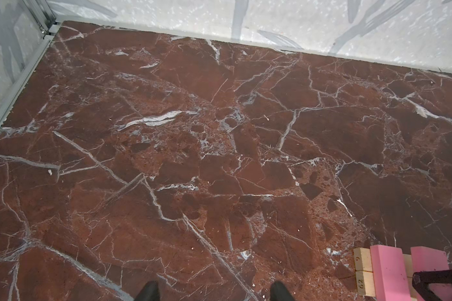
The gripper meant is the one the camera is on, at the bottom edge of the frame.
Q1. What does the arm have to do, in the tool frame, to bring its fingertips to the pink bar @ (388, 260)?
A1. right by 19.8 cm, down by 10.9 cm and forward by 11.7 cm

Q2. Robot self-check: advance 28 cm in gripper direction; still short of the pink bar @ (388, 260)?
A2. nope

